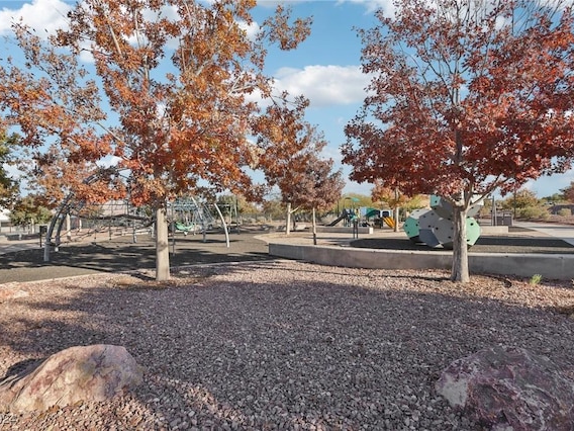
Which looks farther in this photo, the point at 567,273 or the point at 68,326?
the point at 567,273

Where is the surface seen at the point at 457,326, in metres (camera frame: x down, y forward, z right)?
(1.41, 4.91, 2.18)

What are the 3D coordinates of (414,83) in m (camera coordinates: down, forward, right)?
(-2.55, 7.44, 2.48)

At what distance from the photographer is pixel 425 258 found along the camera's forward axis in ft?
30.5

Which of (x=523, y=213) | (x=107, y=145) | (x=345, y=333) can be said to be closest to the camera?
(x=345, y=333)

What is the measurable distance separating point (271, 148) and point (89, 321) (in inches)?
236

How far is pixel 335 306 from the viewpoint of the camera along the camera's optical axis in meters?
6.08

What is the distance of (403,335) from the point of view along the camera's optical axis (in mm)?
4601

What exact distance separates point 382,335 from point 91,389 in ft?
10.3

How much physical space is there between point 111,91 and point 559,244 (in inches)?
610

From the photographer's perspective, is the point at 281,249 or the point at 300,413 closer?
the point at 300,413

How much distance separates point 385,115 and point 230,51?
3713 mm

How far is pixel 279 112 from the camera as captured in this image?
9.61 metres

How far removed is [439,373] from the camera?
11.6 feet

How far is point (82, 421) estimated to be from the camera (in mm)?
2946

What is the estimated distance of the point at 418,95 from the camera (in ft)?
24.6

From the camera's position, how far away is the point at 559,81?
21.9 feet

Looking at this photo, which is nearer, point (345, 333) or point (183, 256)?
point (345, 333)

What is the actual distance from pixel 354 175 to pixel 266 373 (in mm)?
5512

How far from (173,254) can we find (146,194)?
7208 mm

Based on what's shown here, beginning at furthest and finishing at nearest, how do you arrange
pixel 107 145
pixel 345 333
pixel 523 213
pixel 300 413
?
1. pixel 523 213
2. pixel 107 145
3. pixel 345 333
4. pixel 300 413

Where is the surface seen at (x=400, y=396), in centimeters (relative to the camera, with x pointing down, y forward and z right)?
(149, 317, 94)

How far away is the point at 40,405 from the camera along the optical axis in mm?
3106
